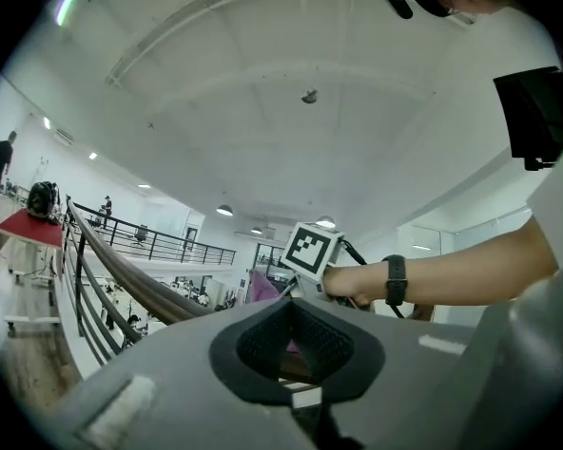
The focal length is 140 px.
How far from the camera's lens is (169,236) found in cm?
399.9

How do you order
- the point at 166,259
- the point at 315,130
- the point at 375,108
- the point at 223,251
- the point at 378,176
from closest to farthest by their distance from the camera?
the point at 375,108
the point at 315,130
the point at 378,176
the point at 166,259
the point at 223,251

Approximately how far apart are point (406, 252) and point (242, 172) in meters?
4.851

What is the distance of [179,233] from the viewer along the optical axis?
5652 millimetres

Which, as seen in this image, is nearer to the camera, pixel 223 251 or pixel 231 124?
pixel 231 124

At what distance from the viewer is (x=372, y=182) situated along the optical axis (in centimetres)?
338.8

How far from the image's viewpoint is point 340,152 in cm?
286.2

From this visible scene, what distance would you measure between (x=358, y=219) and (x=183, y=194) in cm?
595.3

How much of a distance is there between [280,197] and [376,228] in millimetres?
3559

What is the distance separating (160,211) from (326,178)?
25.795 feet

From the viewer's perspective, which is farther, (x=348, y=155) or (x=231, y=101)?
(x=348, y=155)

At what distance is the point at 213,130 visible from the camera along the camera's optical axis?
116.62 inches

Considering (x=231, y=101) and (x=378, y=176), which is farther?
(x=378, y=176)

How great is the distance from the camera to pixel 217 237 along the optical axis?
6731mm

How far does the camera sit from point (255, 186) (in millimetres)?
5084

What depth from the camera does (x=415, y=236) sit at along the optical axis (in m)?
2.406

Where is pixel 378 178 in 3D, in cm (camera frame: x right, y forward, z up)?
(246.1, 317.6, 120.1)

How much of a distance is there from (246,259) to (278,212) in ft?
11.293

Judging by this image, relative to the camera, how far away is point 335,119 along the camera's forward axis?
2186 millimetres

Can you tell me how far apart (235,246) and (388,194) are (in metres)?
7.822

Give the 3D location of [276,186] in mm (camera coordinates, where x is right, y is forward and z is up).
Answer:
(-182, 4801, 1309)

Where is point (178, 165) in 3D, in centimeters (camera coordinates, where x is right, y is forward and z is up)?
(-310.4, 367.6, 178.8)

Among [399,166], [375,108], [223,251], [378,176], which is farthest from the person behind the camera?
[223,251]
